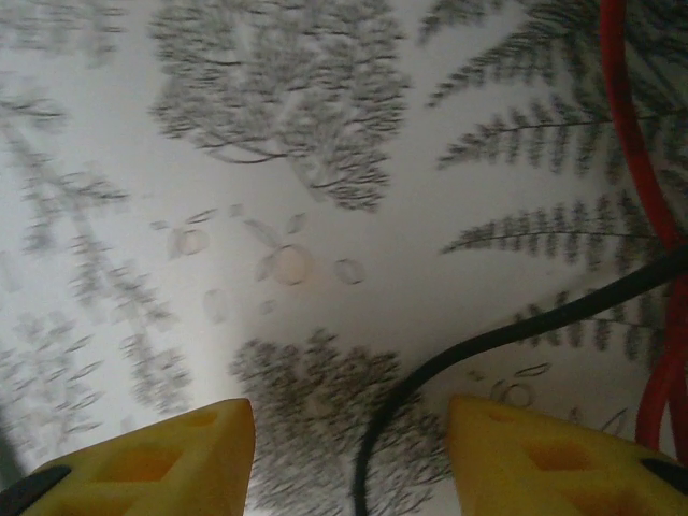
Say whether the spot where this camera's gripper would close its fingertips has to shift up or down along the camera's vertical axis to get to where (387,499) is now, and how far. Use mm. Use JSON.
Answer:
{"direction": "down", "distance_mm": 22}

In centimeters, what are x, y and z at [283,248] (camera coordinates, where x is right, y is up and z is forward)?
(-1.5, 0.2, 9.7)

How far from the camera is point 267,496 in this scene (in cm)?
10.6

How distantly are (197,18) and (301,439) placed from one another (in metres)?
0.102

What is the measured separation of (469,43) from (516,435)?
0.246 feet

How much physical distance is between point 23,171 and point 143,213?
1.47 inches

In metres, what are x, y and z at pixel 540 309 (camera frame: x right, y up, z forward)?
(0.040, -0.011, 0.087)

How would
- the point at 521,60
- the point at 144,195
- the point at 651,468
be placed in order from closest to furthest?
the point at 651,468, the point at 521,60, the point at 144,195

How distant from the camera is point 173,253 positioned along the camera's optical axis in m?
0.103

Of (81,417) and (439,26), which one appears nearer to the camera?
(439,26)

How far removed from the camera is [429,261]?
0.090 metres

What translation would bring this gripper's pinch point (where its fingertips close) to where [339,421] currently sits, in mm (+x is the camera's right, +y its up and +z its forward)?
(-3, -3, 6)

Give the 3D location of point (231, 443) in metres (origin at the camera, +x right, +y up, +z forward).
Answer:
(-0.022, -0.035, 0.078)

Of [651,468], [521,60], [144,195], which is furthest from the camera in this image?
[144,195]

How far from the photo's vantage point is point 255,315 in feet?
0.329

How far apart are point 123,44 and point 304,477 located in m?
0.114

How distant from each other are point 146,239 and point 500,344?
87mm

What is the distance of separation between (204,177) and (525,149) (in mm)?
71

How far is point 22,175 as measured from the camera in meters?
0.110

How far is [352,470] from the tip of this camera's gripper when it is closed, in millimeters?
17

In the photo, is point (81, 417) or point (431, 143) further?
point (81, 417)

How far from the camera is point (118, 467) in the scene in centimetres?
6.7

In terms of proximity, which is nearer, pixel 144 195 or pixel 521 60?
pixel 521 60

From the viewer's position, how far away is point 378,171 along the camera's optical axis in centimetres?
9.0

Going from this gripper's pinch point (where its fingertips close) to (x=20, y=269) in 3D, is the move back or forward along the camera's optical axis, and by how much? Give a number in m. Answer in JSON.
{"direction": "forward", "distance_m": 0.020}

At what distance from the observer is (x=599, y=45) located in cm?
7.9

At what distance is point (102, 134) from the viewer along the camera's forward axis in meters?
0.103
